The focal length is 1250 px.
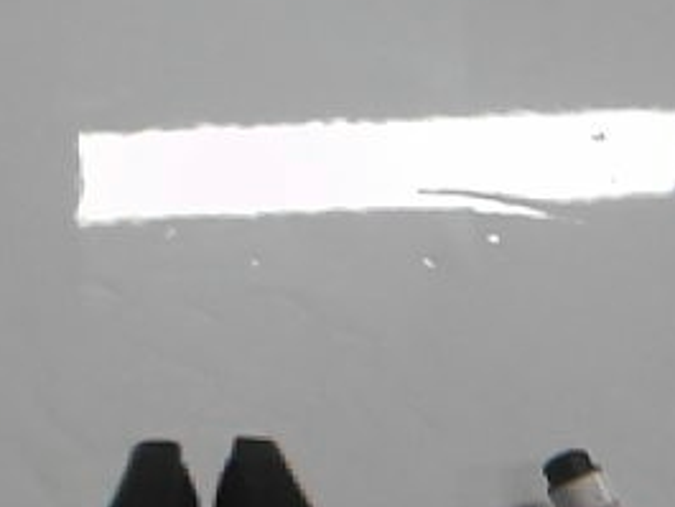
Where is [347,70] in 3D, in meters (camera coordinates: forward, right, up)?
(0.406, 0.003, 0.059)

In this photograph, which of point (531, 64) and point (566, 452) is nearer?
point (566, 452)

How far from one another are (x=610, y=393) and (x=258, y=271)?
11.0cm

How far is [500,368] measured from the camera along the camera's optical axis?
0.381 m

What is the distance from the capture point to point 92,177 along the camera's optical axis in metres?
0.372

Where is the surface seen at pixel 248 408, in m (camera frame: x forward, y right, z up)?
(0.358, -0.025, -0.044)

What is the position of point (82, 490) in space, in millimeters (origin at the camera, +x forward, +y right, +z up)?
(339, -69, -64)

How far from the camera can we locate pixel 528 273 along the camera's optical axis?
0.394 m

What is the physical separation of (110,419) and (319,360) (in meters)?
0.063

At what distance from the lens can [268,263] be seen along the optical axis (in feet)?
1.233

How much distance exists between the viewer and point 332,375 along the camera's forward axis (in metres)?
0.368

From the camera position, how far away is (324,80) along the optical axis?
40.3 cm

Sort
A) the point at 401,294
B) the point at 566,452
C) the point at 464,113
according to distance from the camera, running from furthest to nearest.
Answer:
1. the point at 464,113
2. the point at 401,294
3. the point at 566,452

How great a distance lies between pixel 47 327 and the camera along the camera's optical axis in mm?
352

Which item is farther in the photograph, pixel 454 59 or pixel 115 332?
pixel 454 59

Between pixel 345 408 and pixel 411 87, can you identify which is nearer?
pixel 345 408

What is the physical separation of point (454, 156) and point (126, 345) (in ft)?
0.401

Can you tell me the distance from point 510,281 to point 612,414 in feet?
0.157

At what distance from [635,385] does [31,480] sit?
179mm

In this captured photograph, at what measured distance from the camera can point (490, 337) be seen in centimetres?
38.4

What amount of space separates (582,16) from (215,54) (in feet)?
0.419

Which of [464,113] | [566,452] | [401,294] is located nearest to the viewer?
[566,452]

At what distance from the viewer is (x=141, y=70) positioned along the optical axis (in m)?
0.389
